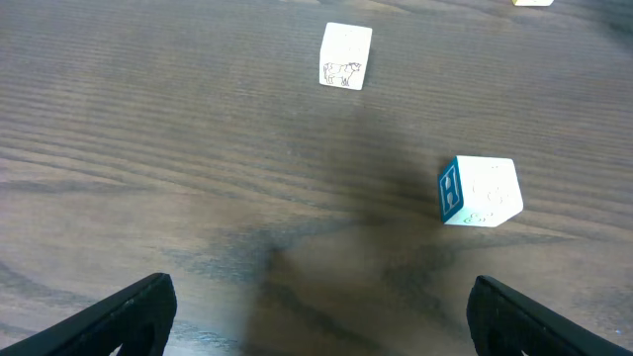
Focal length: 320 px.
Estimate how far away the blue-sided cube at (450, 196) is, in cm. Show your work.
Actual size ~ 2.8 cm
Opposite edges: (448, 165), (452, 215)
Size in pixels = sqrt((452 - 448)**2 + (215 - 165)**2) = 50 px
Distance = focal length * actual size / size in pixels = 320 * 2.8 / 50 = 17.9 cm
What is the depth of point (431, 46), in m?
0.25
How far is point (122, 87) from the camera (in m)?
0.22
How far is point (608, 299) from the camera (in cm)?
17.4
